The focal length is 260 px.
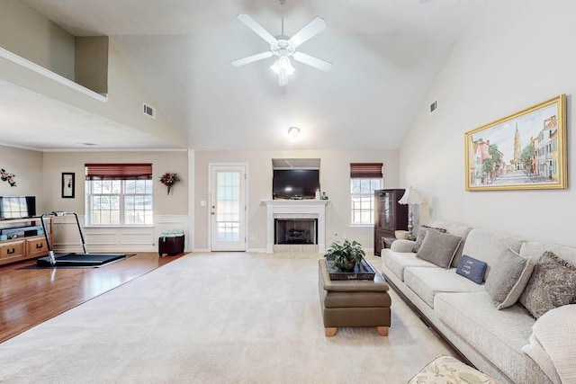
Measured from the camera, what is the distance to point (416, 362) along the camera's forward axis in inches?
84.2

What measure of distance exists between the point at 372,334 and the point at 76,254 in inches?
251

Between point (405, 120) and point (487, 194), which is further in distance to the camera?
point (405, 120)

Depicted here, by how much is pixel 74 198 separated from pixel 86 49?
386cm

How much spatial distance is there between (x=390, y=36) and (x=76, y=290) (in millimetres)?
5795

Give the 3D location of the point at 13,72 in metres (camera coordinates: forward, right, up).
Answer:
(2.54, -2.67, 1.16)

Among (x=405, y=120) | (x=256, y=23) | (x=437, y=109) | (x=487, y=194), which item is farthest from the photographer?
(x=405, y=120)

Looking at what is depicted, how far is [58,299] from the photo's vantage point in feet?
11.2

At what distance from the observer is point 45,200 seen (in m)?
6.20

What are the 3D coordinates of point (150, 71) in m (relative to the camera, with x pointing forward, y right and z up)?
(4.38, -2.29, 2.01)

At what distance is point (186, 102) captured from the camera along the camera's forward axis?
5.01 metres

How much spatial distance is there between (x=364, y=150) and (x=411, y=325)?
168 inches

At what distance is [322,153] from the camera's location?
20.5 feet

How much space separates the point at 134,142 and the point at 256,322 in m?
4.56

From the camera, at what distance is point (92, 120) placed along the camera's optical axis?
386 centimetres

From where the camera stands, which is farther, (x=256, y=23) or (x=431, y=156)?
(x=431, y=156)

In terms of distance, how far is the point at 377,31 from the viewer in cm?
372

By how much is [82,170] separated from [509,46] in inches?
321

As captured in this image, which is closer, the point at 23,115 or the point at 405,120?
the point at 23,115

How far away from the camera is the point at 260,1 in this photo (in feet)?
10.3

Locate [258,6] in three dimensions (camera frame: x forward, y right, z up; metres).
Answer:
(3.22, -0.36, 2.28)

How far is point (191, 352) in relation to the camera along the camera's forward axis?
7.50 ft

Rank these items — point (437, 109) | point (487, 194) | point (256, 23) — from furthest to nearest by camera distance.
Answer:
point (437, 109), point (487, 194), point (256, 23)
